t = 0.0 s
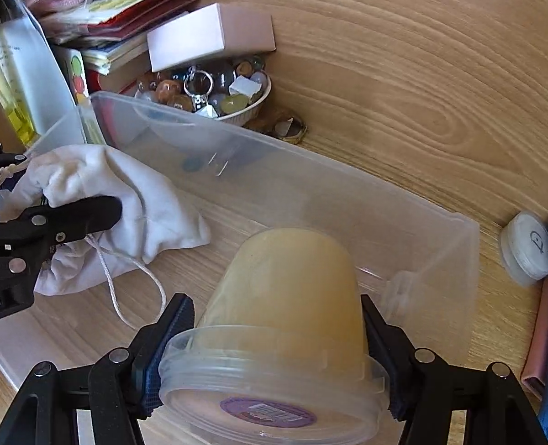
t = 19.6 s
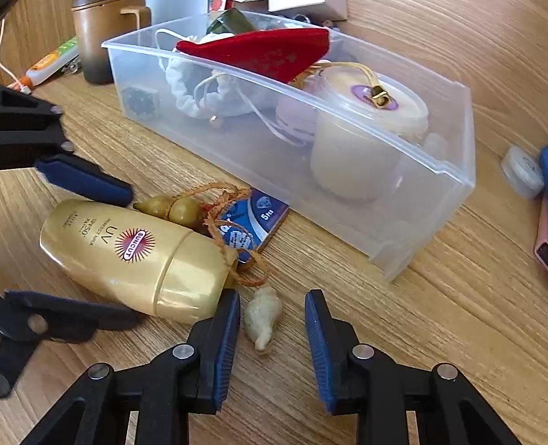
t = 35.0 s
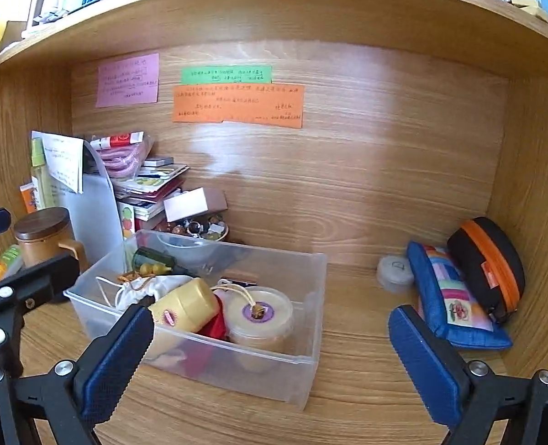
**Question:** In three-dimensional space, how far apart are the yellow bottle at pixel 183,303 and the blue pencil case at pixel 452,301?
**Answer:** Close to 11.3in.

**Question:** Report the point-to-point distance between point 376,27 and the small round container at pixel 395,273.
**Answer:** Looks like 13.0in.

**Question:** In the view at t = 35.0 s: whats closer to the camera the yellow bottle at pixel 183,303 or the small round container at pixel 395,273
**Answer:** The yellow bottle is closer to the camera.

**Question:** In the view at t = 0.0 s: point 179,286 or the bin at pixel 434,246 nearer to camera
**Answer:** The nearer one is the bin at pixel 434,246.

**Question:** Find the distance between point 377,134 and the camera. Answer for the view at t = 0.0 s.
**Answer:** 8.8in from the camera.

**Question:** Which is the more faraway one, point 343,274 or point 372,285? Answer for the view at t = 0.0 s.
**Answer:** Point 372,285, it's more distant.

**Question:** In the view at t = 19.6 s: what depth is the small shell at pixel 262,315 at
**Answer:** Close to 4.7in.

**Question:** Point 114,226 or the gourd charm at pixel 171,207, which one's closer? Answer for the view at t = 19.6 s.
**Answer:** Point 114,226, it seems.

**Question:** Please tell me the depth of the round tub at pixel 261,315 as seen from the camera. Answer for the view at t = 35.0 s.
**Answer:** That's 9.6in.

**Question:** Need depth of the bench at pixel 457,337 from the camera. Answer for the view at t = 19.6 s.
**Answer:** About 5.0in.

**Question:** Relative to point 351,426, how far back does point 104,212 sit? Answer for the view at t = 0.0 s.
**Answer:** 2.1in.

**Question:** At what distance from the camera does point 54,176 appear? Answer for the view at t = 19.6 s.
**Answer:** Roughly 4.2in.

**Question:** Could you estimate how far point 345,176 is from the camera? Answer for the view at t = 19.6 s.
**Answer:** The depth is 4.9in.

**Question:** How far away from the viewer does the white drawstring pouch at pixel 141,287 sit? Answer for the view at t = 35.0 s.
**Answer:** About 10.4in.

